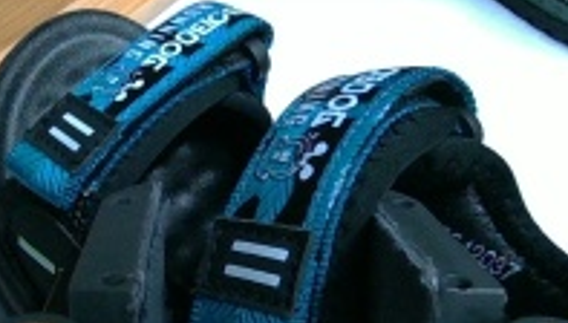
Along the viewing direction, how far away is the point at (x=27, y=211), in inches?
4.6 in
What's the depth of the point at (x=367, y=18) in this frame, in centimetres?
27.0 cm
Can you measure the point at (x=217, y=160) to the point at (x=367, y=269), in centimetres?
4.7 cm
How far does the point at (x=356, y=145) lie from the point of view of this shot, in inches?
3.6 in
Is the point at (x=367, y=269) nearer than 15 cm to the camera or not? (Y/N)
Y
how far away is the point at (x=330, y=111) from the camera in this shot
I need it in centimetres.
9.8 cm
